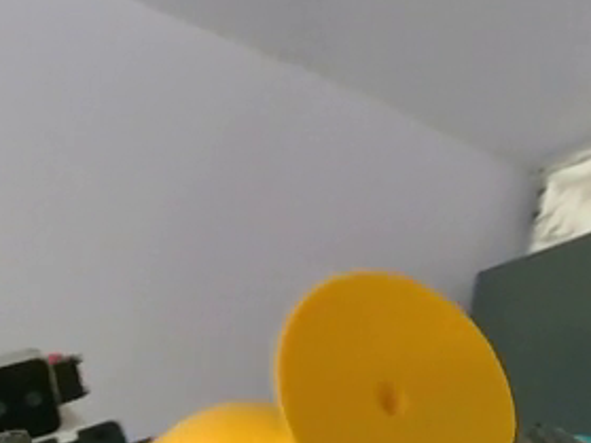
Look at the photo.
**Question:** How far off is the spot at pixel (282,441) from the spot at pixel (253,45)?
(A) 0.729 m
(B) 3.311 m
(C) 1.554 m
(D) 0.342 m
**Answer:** A

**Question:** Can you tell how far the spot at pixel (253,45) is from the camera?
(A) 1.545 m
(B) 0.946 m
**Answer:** B

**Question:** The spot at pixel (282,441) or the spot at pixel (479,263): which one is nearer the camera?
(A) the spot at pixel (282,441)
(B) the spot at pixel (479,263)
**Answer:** A

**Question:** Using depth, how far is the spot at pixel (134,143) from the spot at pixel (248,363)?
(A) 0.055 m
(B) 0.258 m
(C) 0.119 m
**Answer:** B

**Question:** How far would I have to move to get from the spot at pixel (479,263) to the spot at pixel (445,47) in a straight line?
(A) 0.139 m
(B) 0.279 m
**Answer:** B

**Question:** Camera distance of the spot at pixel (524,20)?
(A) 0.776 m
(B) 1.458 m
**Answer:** A

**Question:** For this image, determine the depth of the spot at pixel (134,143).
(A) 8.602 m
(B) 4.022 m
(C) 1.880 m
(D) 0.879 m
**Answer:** D

